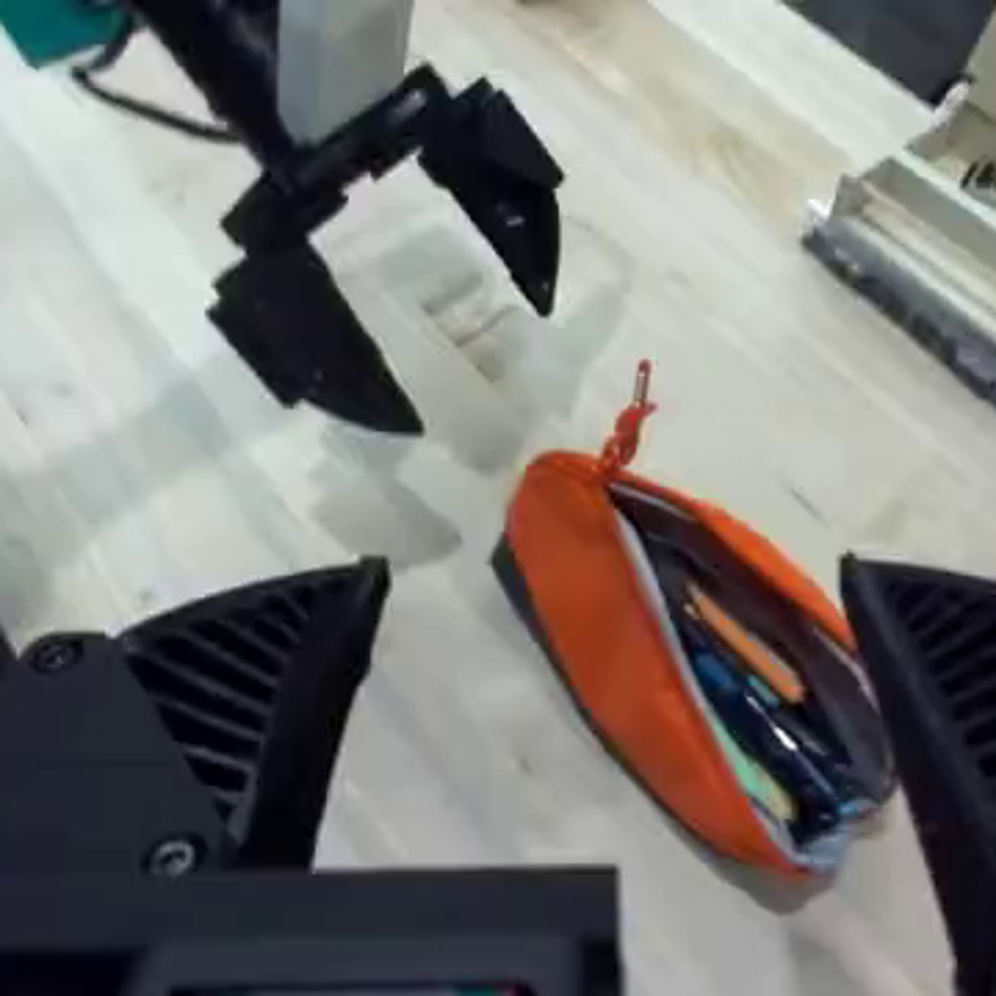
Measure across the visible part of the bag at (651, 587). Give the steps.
Actual size ~ 21.9 cm
Opposite edges: (545, 452), (847, 837)
Apparent size = sqrt((847 - 545)**2 + (837 - 452)**2) = 489 px
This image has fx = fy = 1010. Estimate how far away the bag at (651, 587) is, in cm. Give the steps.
Distance from the camera = focal length * actual size / apparent size = 1010 * 21.9 / 489 = 45.2 cm
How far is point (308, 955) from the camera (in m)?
0.093
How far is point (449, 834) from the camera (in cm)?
47.4
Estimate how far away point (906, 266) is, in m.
0.603
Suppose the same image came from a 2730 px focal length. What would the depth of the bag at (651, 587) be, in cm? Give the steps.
Distance from the camera = focal length * actual size / apparent size = 2730 * 21.9 / 489 = 122.3 cm
